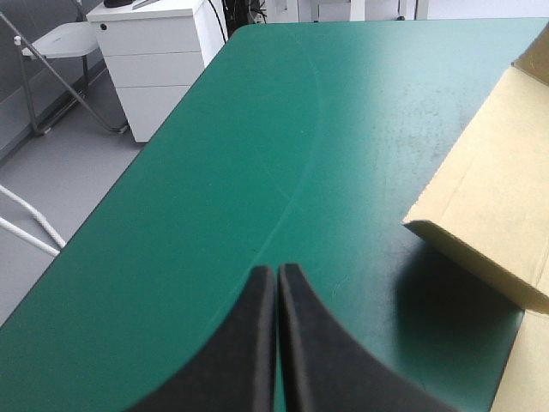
The camera sees the spot at (327, 352) at a depth of 74 millimetres.
Looking through the camera, the spot at (123, 131) is about 2142 millimetres away.
The range from the camera to the spot at (282, 19) is 2605 millimetres.
A straight line from the spot at (123, 131) to the spot at (234, 95) would be 1719 millimetres long.
